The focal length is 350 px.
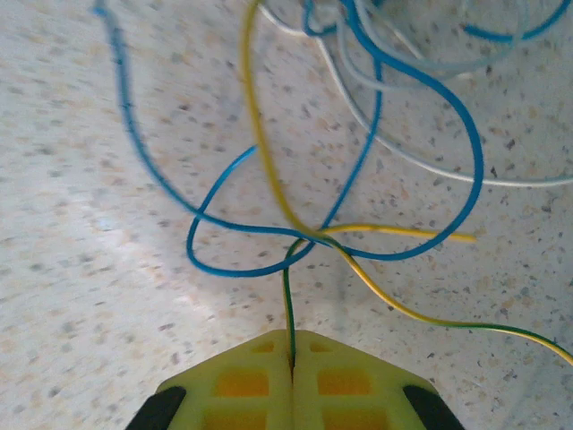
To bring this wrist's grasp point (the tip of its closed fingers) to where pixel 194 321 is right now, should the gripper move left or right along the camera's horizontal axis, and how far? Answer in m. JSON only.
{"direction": "left", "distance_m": 0.033}

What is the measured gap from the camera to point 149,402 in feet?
0.198

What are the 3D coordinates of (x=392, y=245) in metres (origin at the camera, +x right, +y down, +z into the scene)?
(0.034, 0.009, 0.114)

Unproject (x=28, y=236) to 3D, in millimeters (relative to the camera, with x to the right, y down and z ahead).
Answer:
(-87, 6, 116)

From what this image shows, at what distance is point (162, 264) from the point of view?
116 mm

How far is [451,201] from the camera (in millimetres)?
112

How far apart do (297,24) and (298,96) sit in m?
0.021

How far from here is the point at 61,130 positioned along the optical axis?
0.368ft

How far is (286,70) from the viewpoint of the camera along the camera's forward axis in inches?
4.27

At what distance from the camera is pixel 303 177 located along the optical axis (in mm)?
112

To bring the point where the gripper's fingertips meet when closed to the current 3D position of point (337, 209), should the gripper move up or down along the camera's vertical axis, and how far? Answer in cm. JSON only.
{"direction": "up", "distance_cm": 3.8}

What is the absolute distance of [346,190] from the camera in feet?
0.368

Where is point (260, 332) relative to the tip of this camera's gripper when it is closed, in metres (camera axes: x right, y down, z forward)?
(-0.011, 0.004, 0.025)

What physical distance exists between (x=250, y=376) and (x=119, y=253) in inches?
2.69

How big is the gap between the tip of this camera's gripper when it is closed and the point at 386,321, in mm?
39

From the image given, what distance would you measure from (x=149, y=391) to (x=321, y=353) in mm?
78

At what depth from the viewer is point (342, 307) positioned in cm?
11.7

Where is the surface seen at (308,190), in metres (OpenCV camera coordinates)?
(0.007, -0.009, 0.113)

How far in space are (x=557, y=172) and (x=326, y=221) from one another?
7.5cm

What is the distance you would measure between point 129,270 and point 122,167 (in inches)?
1.33

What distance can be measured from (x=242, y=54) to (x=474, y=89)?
7.3 cm

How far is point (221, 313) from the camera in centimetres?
11.8
